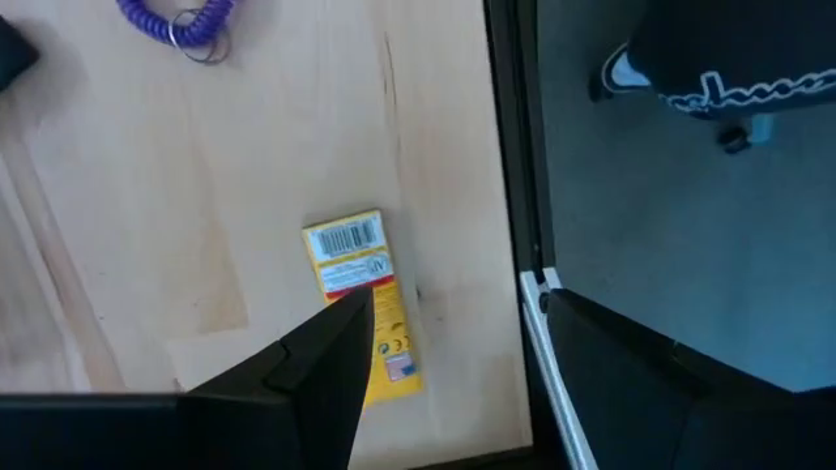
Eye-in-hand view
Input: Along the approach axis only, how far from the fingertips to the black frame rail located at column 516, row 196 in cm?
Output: Looks like 11.2 cm.
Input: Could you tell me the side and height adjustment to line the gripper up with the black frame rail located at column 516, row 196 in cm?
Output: Shift it 3.8 cm to the right and 0.2 cm up.
